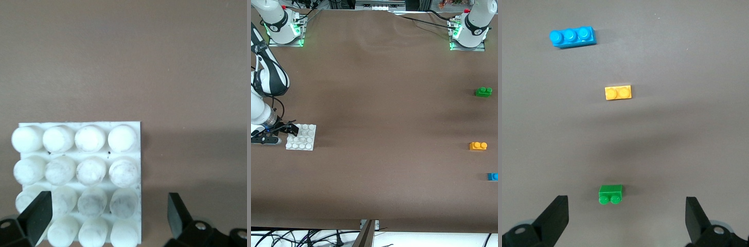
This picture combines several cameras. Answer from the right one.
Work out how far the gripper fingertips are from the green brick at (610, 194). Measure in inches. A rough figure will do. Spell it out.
Sixteen inches
